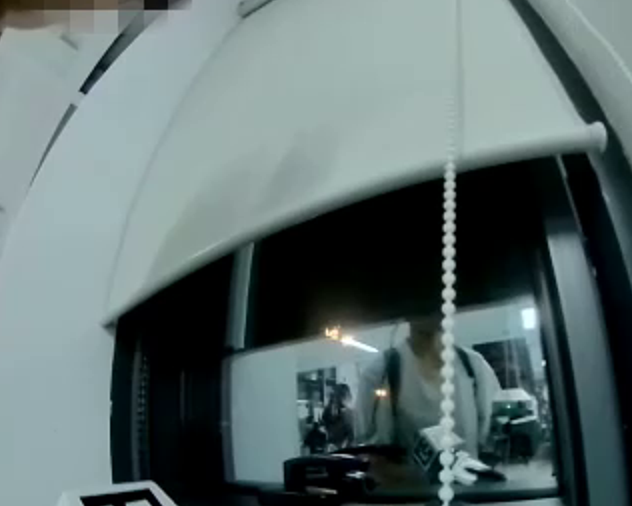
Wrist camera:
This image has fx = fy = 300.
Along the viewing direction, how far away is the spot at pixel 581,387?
14.9 cm
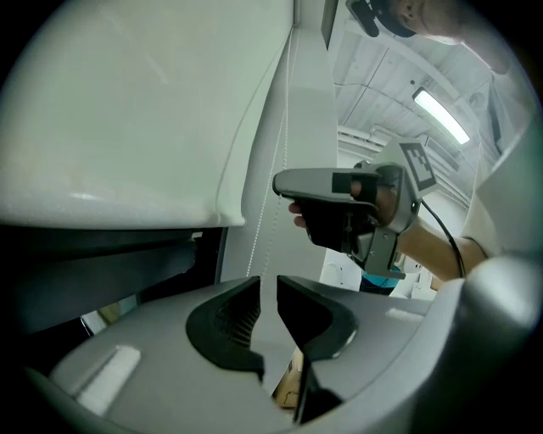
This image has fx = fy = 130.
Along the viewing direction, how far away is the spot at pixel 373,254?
10.7 cm
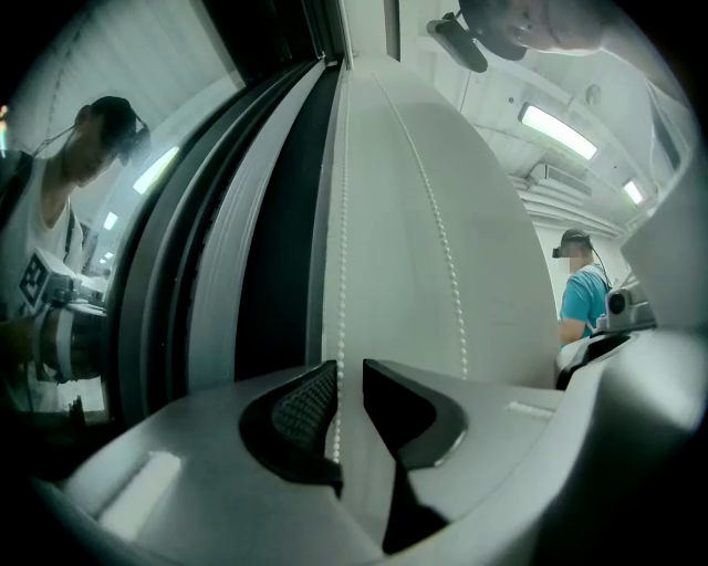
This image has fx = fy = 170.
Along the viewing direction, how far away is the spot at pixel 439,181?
16.7 cm
